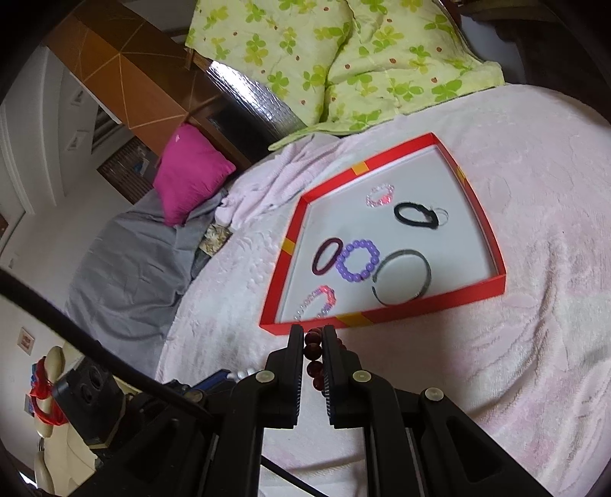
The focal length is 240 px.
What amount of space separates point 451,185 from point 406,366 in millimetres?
213

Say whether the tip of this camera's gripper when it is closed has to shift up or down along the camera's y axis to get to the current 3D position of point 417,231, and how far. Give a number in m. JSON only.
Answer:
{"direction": "up", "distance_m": 0.078}

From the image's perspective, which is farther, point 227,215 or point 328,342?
point 227,215

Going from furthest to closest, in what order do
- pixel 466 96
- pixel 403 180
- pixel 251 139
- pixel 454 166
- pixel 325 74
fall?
pixel 251 139, pixel 325 74, pixel 466 96, pixel 403 180, pixel 454 166

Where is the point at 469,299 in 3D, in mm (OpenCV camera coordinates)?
(127, 24, 154)

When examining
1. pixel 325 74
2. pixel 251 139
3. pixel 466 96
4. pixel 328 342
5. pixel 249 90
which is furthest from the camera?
pixel 251 139

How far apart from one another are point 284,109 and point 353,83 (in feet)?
1.26

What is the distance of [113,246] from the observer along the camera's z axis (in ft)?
2.34

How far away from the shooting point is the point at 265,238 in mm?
476

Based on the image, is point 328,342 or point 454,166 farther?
point 454,166

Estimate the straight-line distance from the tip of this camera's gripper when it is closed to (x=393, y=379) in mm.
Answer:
95

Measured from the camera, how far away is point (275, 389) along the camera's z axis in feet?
0.26

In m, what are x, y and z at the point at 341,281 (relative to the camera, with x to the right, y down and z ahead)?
(0.037, 0.014, 0.270)

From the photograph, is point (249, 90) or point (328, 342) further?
point (249, 90)

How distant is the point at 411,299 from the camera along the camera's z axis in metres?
0.20

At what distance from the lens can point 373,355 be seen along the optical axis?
0.19 metres

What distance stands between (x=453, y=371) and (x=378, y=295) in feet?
0.35

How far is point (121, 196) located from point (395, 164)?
15.981 feet

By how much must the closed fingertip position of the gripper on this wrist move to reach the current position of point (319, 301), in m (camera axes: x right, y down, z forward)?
(0.011, 0.001, 0.144)

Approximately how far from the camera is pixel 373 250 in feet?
0.85

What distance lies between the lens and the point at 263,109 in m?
0.89

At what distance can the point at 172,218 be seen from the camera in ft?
2.67

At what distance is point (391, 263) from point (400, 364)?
0.10 meters

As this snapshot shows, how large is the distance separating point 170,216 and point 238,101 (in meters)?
0.62

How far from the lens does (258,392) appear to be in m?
0.07

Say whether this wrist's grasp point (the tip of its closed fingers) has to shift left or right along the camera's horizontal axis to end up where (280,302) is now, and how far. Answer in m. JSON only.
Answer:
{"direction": "left", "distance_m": 0.040}

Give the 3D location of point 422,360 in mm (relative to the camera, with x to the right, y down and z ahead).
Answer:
(91, 73, 162)
